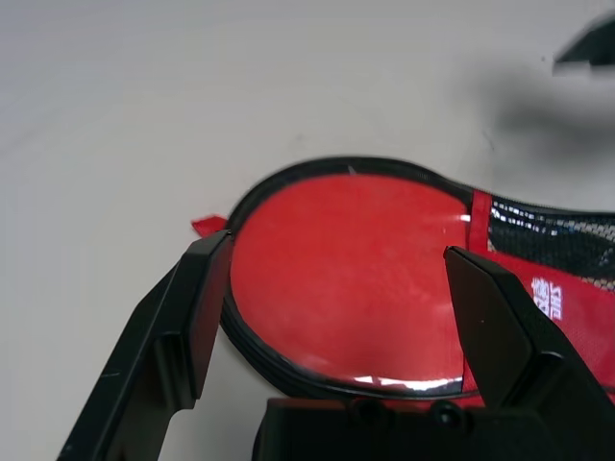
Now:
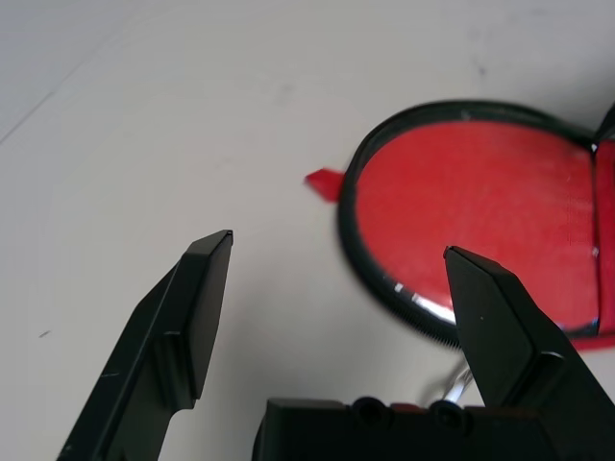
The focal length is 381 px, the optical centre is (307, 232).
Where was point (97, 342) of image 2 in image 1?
[65, 356]
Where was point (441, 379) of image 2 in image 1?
hidden
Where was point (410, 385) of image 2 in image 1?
hidden
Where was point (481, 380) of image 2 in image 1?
on the gripper
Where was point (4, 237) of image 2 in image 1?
out of view
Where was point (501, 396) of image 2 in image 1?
on the gripper
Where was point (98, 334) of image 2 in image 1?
[68, 348]
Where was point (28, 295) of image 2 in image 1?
[1, 297]
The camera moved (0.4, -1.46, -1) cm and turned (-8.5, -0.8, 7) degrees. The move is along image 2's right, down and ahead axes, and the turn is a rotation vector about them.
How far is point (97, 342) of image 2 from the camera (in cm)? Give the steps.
Same point in image 1: (65, 356)
Lens distortion: small
Corrected for the turn = (65, 356) rotated by (8.5, 0.8, -7) degrees = (95, 322)
Shift in y = 322 - 342 = -20 px
Pixels from centre = 322 - 232 = 90 px
Depth = (focal length * move down - pixels from centre * move ahead) / shift = (381 * (-1.46) - 90 * (-1)) / (-20) = (-556.26 - (-90)) / (-20) = -466.26 / (-20) = 23.3 cm
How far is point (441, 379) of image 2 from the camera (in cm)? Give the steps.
Same point in image 1: hidden, so can't triangulate
Estimated depth ~ 20.6 cm
